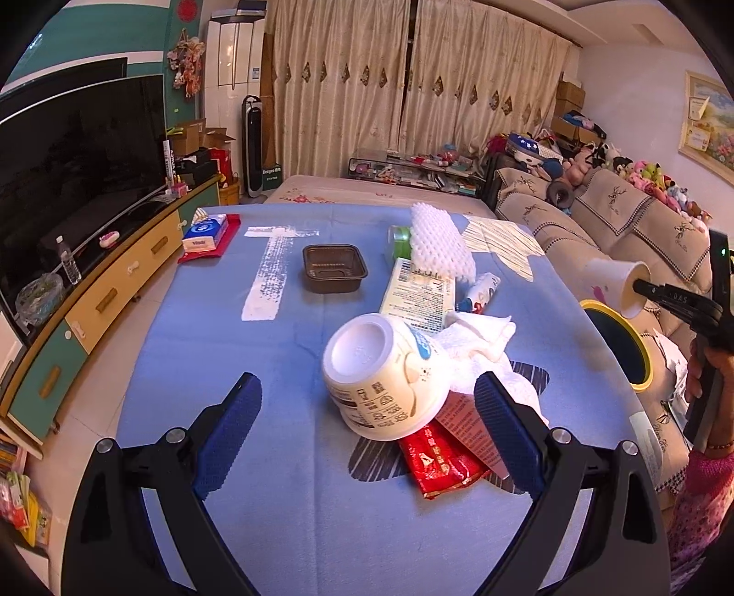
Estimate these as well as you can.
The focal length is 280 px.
Operator: distance the blue table at (184,367) and the dark plastic tray at (335,268)
A) 17 in B) 24 in C) 12 in D) 8 in
Robot: D
Operator: distance the small tube at (480,291) and the green cup at (399,239)
A) 3 in B) 5 in
Robot: B
Operator: distance the red wrapper at (441,463) and the spot at (315,476)
A) 4 in B) 2 in
Robot: A
